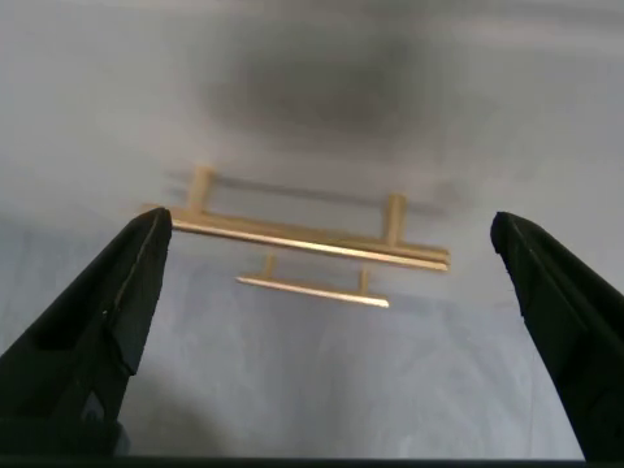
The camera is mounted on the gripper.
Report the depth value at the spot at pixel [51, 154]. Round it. approximately 27 cm
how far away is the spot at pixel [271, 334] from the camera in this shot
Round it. approximately 65 cm
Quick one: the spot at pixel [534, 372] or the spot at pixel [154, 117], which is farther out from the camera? the spot at pixel [534, 372]
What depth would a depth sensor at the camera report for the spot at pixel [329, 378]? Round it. approximately 63 cm
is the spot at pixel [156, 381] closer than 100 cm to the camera yes
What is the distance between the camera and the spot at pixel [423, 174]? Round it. approximately 21 cm
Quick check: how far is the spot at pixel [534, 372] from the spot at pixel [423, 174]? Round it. approximately 53 cm
